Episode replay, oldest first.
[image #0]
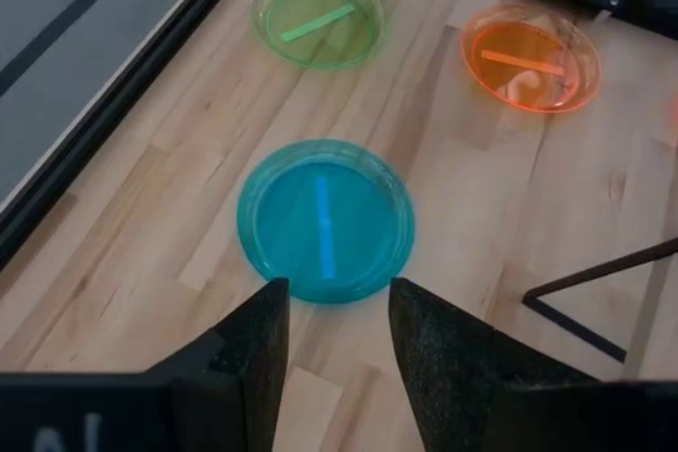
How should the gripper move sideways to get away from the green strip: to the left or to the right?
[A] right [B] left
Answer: [A]
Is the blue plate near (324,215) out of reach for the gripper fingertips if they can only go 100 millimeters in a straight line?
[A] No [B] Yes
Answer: [B]
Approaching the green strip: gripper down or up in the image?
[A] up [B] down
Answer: [A]
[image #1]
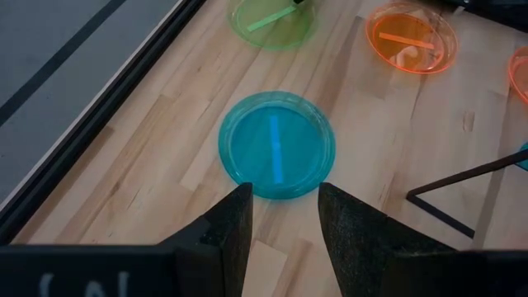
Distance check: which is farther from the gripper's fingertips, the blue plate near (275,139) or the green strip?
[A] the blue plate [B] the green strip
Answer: [B]
